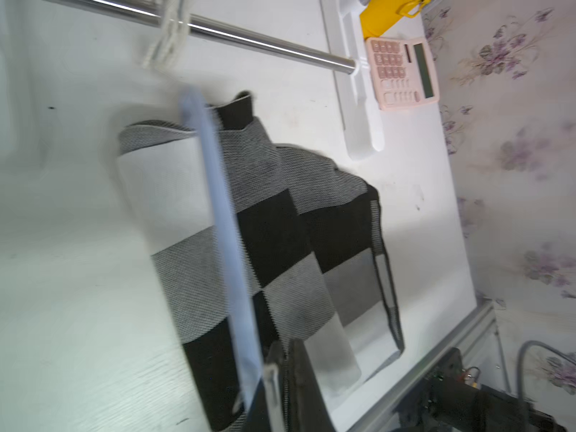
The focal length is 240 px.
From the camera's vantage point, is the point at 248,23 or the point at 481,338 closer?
the point at 248,23

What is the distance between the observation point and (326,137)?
34.0 cm

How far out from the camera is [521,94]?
0.513 metres

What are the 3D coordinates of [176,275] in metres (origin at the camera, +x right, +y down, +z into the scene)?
(-0.096, 0.048, 0.210)

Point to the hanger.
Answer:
(223, 220)

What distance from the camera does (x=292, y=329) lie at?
0.259 metres

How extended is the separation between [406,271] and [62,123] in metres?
0.470

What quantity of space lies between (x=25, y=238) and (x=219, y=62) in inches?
8.76

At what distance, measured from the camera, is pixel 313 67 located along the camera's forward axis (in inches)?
13.34

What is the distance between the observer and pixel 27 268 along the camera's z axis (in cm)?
16.7

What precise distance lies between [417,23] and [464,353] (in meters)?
0.675

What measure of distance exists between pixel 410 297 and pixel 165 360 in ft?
1.246

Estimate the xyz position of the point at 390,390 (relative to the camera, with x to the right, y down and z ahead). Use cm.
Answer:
(15.4, 24.4, 36.5)

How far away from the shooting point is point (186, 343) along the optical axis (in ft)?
0.689

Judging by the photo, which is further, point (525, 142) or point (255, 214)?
point (525, 142)

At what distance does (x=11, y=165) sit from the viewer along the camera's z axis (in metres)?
0.166

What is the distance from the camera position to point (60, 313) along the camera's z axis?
174mm

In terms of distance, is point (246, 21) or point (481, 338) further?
point (481, 338)
